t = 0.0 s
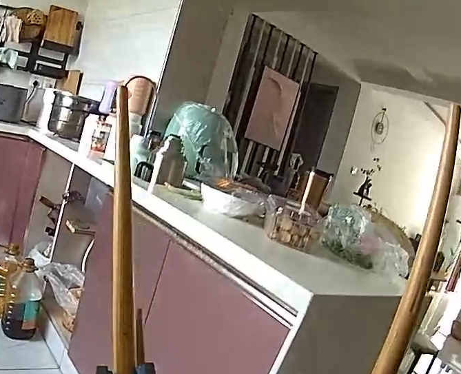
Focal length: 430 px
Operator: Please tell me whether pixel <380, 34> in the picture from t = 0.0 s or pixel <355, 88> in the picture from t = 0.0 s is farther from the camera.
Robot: Pixel <355, 88> in the picture from t = 0.0 s
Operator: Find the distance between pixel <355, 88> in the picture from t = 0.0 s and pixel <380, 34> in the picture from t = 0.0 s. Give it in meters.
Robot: About 1.35 m
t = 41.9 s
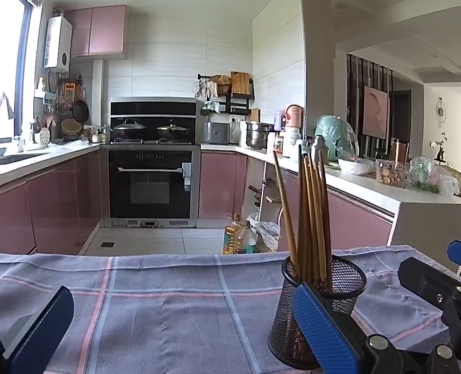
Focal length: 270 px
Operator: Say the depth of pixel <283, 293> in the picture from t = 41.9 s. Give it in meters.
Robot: About 0.26 m
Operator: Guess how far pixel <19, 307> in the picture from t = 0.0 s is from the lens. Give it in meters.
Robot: About 1.52 m
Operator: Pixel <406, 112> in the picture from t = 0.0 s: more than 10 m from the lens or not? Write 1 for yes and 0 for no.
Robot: 0
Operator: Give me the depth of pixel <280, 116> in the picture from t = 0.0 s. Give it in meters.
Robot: About 4.02 m
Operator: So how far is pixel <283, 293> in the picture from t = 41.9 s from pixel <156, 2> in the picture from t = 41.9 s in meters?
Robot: About 2.97 m
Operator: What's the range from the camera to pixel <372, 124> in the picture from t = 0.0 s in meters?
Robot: About 4.93 m
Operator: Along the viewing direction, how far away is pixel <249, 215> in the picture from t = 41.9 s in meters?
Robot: About 2.22 m
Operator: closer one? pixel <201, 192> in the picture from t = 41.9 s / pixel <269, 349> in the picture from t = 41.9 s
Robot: Pixel <269, 349> in the picture from t = 41.9 s
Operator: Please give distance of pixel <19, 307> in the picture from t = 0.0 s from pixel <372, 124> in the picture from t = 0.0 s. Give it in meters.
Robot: About 4.47 m
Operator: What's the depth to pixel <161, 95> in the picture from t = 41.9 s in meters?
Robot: About 2.80 m
